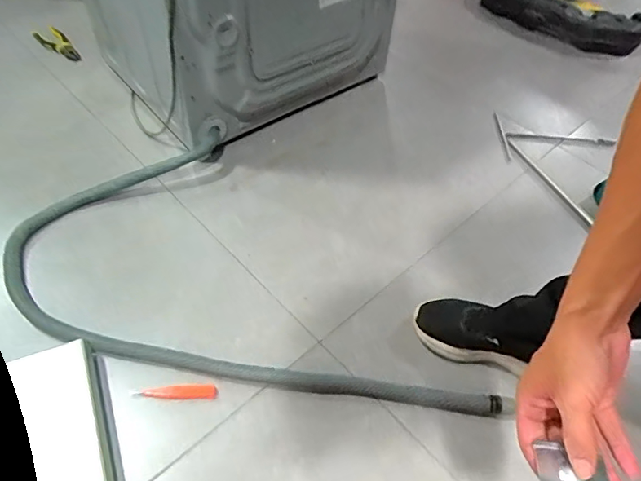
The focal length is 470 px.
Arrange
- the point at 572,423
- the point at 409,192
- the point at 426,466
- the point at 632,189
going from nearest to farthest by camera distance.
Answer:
1. the point at 632,189
2. the point at 572,423
3. the point at 426,466
4. the point at 409,192

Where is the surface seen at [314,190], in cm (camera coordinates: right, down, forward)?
(-1.3, -10.8, 102.3)

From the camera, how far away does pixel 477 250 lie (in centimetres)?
92.3

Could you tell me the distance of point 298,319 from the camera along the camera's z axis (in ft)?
2.69

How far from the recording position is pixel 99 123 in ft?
3.58

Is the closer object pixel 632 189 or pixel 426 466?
pixel 632 189

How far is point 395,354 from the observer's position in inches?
30.71

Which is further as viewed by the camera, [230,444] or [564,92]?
[564,92]

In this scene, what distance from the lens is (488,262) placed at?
2.953 feet

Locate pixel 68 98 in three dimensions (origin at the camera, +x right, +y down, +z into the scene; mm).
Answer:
(-595, -336, 1119)

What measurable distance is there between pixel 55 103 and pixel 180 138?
313 millimetres

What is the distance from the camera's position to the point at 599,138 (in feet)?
3.74

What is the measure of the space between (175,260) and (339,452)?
0.44 meters

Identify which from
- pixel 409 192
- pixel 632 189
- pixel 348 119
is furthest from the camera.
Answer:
pixel 348 119

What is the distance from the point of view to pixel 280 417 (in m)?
0.71

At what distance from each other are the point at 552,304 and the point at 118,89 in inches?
43.44

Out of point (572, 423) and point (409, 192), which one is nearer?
point (572, 423)

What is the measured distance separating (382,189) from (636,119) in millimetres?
765

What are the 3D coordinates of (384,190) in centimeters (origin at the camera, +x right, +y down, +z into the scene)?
(14.3, -11.2, 106.0)

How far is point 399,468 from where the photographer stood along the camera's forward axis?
67.6 cm

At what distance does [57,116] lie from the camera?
1066 mm

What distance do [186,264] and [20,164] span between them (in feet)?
1.50

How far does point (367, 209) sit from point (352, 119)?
1.094 ft
